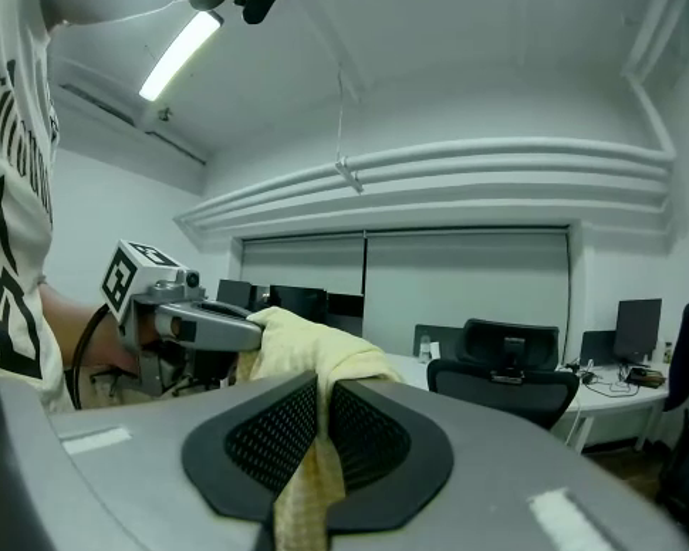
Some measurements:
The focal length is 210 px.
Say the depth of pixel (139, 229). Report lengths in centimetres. 211.9
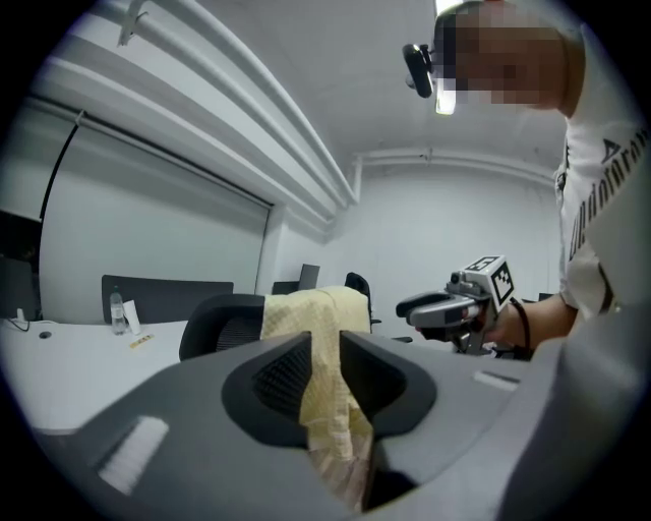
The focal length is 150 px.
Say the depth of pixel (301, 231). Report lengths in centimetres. 180.3
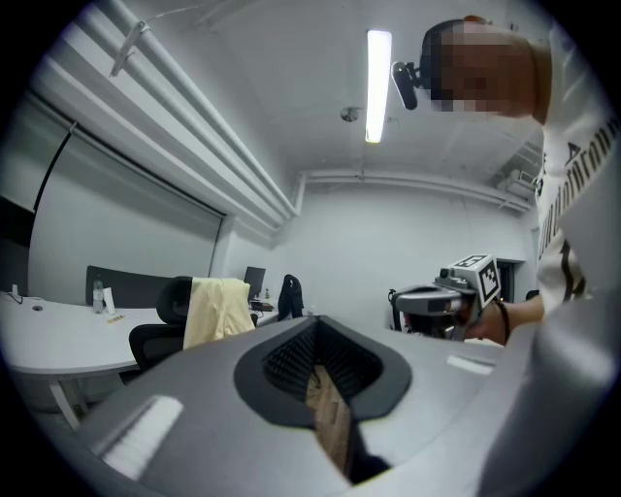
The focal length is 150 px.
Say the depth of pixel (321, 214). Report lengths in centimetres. 247.0
